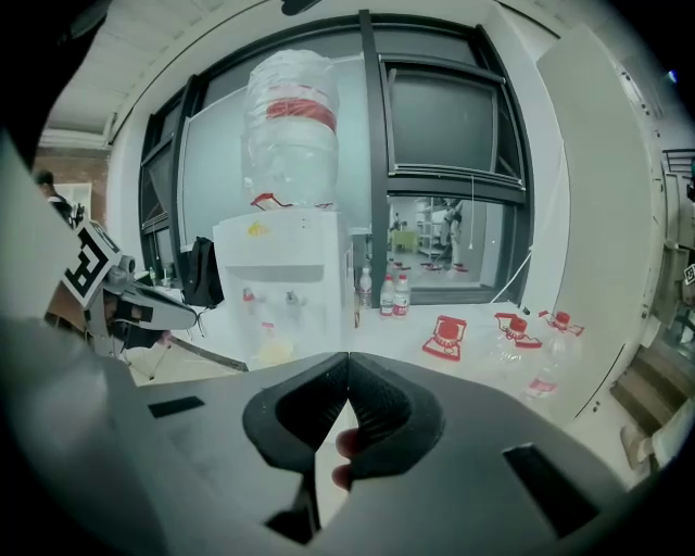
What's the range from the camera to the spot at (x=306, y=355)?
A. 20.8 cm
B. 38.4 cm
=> B
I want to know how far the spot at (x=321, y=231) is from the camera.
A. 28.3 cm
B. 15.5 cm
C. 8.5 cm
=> A
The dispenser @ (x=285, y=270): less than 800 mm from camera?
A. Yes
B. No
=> A
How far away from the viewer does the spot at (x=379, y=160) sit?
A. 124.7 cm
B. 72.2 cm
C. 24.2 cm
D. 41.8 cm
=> B
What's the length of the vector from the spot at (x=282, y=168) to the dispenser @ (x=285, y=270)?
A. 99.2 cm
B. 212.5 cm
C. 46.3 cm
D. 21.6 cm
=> D
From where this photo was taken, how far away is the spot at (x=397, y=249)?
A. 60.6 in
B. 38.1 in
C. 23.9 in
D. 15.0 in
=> B
